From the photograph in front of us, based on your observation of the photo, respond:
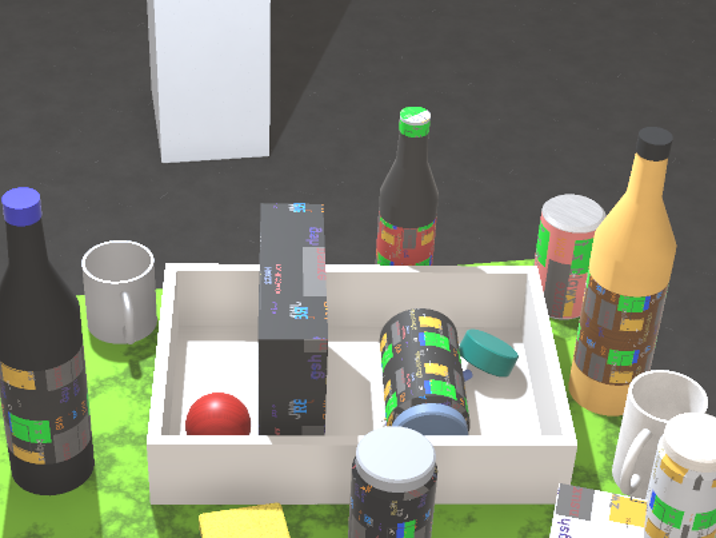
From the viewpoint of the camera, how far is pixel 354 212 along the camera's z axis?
9.393 feet

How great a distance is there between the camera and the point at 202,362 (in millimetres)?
1471

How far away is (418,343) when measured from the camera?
4.551 feet

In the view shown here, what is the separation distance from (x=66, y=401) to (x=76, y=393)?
1.2 cm

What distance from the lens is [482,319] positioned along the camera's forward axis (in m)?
1.53

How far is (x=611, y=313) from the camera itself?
4.474 feet

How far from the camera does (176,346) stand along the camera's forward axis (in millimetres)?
1484

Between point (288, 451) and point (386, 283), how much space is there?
268mm

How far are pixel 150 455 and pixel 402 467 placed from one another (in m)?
0.23

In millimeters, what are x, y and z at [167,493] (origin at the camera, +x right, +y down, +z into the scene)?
(-171, 201, 1311)

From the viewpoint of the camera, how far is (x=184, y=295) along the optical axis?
1.49 metres

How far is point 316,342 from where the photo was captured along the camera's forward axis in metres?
1.25

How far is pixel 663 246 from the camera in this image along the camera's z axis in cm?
132.7

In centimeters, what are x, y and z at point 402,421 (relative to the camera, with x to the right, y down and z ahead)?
(4.0, 13.8, 132.3)

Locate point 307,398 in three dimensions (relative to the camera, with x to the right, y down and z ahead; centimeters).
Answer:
(-4.5, 11.4, 128.8)
